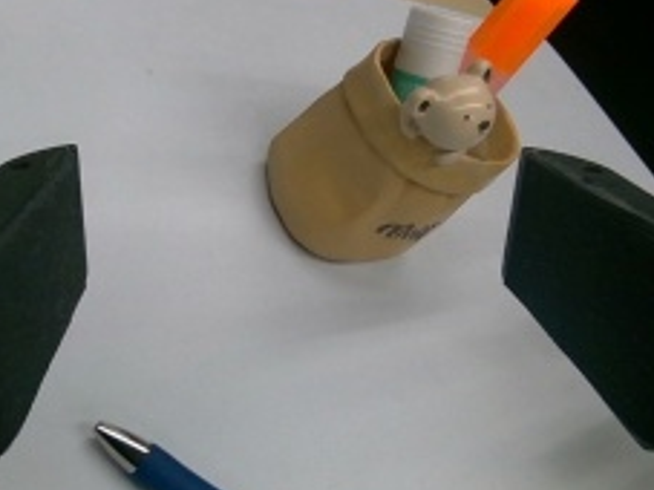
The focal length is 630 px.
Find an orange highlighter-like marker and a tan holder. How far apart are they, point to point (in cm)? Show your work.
Orange highlighter-like marker: at (537, 1), depth ≈ 24.5 cm
Tan holder: at (364, 194), depth ≈ 24.6 cm
Offset in the image plane ≈ 10.2 cm
Depth offset = 24.6 - 24.5 = 0.1 cm
Distance = sqrt(offset in the image plane^2 + depth offset^2) = sqrt(10.2^2 + 0.1^2) = 10.2 cm
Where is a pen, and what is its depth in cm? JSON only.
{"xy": [148, 462], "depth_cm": 17.6}
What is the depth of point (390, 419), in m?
0.242
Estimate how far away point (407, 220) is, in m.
0.255
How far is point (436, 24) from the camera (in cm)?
24.1
